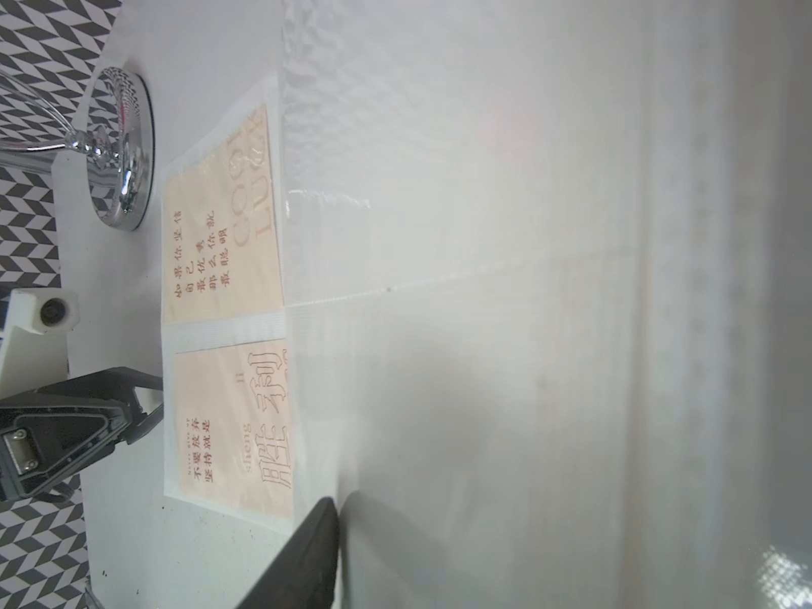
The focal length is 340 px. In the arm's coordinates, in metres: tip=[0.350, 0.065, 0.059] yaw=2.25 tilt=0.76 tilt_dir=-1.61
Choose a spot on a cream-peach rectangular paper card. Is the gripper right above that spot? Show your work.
Cream-peach rectangular paper card: at (220, 263)
Where the gripper would land: (469, 459)
Gap right in the picture ≈ -0.141 m
Gap up in the picture ≈ 0.077 m
Picture right, in the arm's axes = (cos(yaw), sin(yaw)) = (cos(2.25), sin(2.25)) = (-0.628, 0.778)
Picture up, in the arm's axes = (-sin(yaw), cos(yaw)) = (-0.778, -0.628)
Move = gap right × picture right + gap up × picture up = -0.141 × (-0.628, 0.778) + 0.077 × (-0.778, -0.628) = (0.029, -0.158) m
Target = tip + move = (0.350, 0.065) + (0.029, -0.158) = (0.379, -0.093) m
Distance to move = √(0.029² + (-0.158)²) = 0.161 m
Lined up (within 0.02 m)? 0.161 ≥ 0.02, so no
